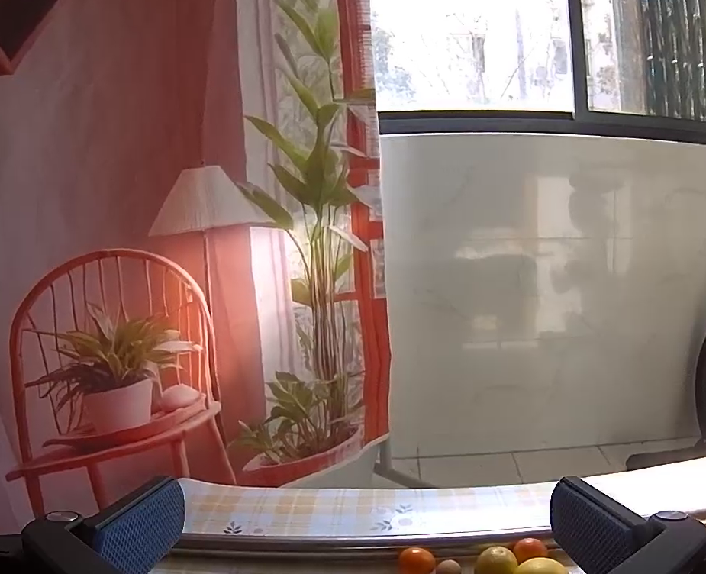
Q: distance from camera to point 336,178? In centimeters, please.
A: 128.5 cm
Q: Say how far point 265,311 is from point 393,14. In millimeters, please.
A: 1008 mm
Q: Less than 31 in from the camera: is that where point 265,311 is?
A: No
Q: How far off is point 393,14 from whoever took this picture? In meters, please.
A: 1.591 m
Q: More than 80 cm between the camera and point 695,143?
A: Yes
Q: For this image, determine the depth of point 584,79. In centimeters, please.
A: 159.0 cm
